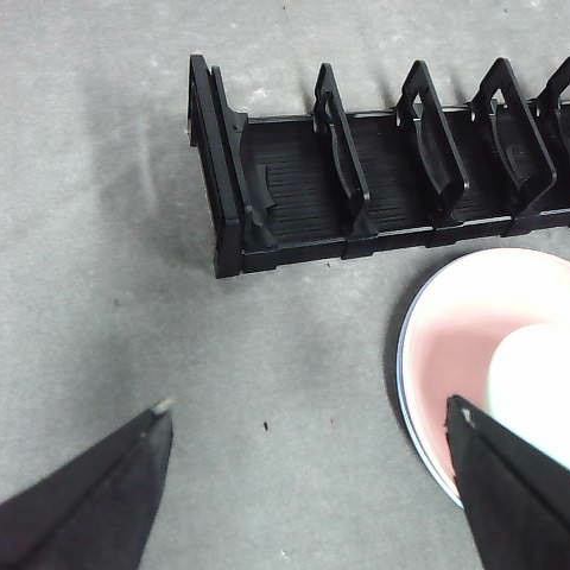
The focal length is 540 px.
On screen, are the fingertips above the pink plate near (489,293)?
No
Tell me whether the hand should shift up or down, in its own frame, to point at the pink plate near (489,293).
Down
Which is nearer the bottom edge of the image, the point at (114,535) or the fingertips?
The point at (114,535)
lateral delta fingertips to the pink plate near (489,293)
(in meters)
Right 0.134 meters
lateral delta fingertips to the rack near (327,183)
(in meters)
Right 0.011 meters
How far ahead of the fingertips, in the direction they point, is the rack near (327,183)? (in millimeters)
Roughly 305 millimeters
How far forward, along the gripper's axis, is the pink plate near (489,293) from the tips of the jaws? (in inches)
Roughly 10.8 inches
